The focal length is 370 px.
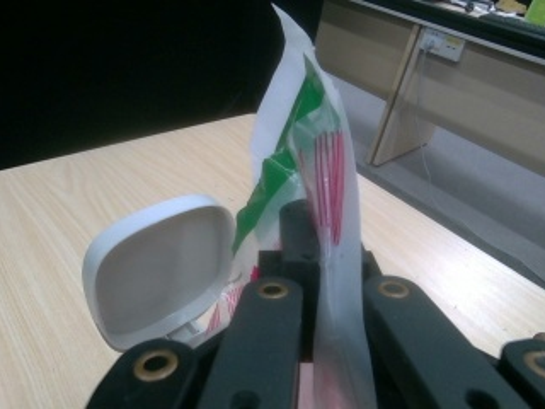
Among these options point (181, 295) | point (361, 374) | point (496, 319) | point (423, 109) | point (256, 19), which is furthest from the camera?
point (423, 109)

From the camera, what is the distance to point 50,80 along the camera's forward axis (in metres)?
0.632

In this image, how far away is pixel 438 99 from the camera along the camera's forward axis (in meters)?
1.630

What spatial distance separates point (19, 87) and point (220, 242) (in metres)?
0.603

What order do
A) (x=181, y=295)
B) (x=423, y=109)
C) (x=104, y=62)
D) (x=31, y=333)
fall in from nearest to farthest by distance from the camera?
1. (x=181, y=295)
2. (x=31, y=333)
3. (x=104, y=62)
4. (x=423, y=109)

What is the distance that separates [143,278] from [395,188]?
5.925 feet

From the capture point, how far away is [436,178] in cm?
198.6

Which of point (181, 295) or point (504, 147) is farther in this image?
point (504, 147)

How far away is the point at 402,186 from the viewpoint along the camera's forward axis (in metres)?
1.859

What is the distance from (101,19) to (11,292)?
1.689ft

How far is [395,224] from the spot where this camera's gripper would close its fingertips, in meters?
0.399

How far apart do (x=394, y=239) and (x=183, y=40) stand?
1.963ft

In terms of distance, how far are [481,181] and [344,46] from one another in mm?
1053

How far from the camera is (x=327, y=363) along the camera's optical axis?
7.3 cm

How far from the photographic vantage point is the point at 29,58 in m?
0.595

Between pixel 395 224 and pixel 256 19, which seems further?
pixel 256 19

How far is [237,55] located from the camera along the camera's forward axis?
0.890 m

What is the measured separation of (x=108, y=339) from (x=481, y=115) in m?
1.718

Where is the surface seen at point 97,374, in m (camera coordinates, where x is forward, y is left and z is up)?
(0.275, 0.130, -0.126)

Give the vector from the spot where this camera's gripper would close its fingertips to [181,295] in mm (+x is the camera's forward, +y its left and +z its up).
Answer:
(83, 58, -41)

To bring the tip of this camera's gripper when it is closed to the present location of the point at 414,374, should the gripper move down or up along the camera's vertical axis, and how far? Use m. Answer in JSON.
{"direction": "down", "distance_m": 0.017}

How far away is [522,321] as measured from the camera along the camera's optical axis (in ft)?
1.255

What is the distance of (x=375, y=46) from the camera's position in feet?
5.566

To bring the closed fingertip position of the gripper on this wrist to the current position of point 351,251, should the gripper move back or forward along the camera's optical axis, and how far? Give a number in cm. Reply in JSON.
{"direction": "back", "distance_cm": 3.2}

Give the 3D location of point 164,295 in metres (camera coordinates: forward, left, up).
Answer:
(0.185, 0.054, -0.046)

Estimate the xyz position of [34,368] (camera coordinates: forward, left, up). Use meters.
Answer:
(0.271, 0.174, -0.121)

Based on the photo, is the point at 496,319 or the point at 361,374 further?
the point at 496,319
